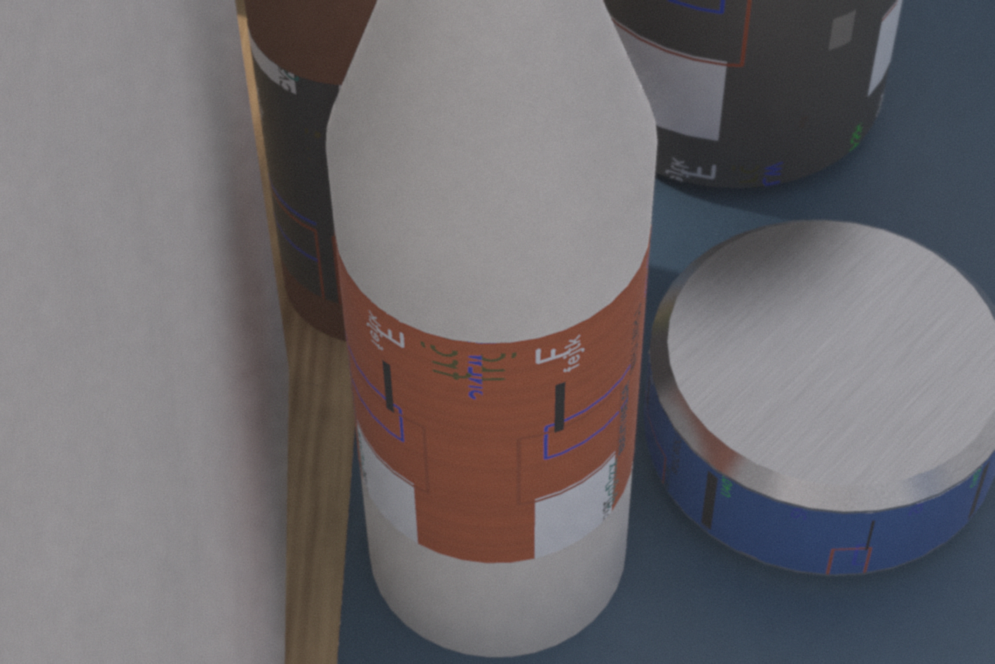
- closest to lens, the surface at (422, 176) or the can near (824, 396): the surface at (422, 176)
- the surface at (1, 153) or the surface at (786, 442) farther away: the surface at (786, 442)
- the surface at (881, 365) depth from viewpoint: 46.6 cm
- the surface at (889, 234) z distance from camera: 49.0 cm
